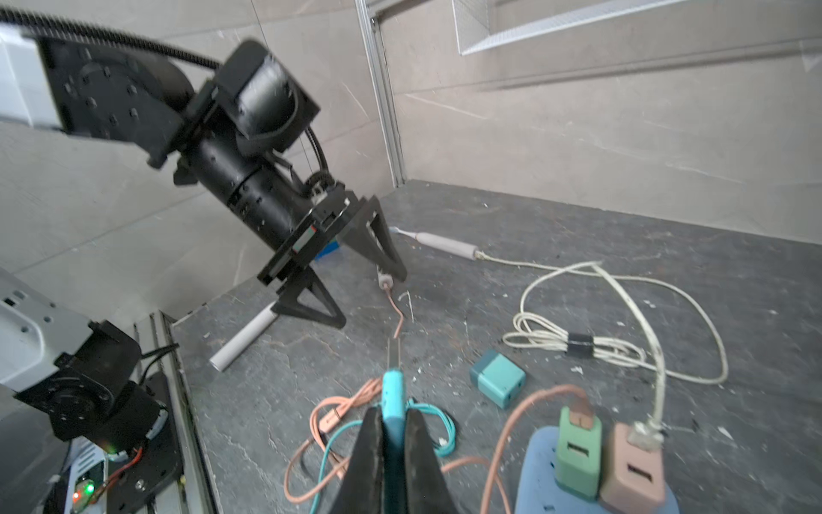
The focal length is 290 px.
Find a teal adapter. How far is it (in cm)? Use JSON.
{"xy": [498, 377], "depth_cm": 30.6}
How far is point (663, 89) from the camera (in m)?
0.43
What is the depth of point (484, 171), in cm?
72.7
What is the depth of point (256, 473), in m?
0.31
